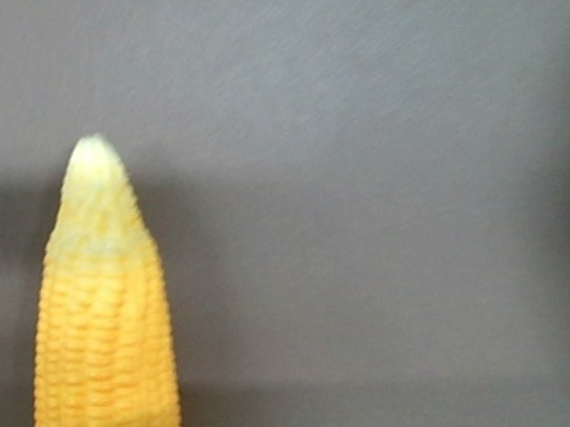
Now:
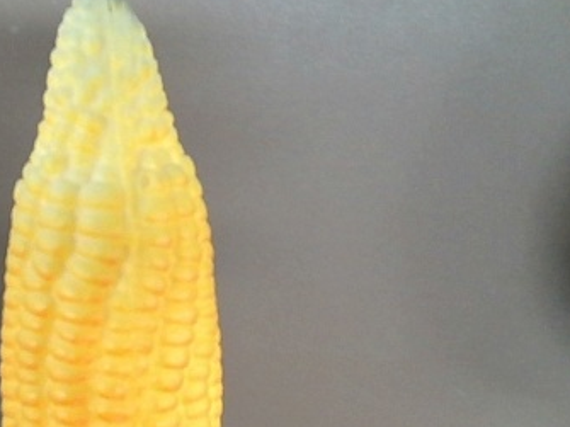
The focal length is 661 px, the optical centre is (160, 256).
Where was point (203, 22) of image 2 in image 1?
out of view
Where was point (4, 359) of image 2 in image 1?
moved
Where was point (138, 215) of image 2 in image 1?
moved
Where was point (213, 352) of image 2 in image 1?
moved
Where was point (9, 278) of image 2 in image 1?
moved
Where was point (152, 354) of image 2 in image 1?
moved
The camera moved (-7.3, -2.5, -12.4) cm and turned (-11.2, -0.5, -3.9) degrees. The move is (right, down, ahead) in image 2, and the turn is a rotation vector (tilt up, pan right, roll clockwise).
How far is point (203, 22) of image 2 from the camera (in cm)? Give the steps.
In image 1: out of view, so can't triangulate
Depth by eye ≈ 31.6 cm
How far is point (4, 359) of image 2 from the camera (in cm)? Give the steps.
In image 1: it moved, so can't triangulate
Depth by eye ≈ 12.8 cm
